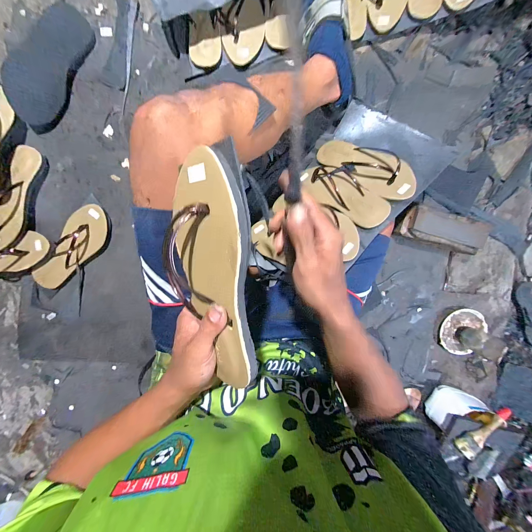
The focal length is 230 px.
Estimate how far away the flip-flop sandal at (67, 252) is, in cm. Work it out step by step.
Opposite edges: (100, 206), (44, 288)
Actual size across the line of sight ~ 23.9 cm
Apparent size = sqrt((100 - 44)**2 + (288 - 206)**2) = 99 px
Depth = focal length * actual size / apparent size = 230 * 23.9 / 99 = 55.5 cm
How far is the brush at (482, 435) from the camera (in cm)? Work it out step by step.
Opposite edges: (508, 408), (462, 454)
Actual size across the line of sight ~ 17.5 cm
Apparent size = sqrt((508 - 462)**2 + (454 - 408)**2) = 65 px
Depth = focal length * actual size / apparent size = 230 * 17.5 / 65 = 61.9 cm
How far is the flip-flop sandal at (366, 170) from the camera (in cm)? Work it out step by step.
Opposite edges: (323, 144), (415, 192)
Actual size across the line of sight ~ 22.5 cm
Apparent size = sqrt((415 - 323)**2 + (192 - 144)**2) = 104 px
Depth = focal length * actual size / apparent size = 230 * 22.5 / 104 = 49.8 cm
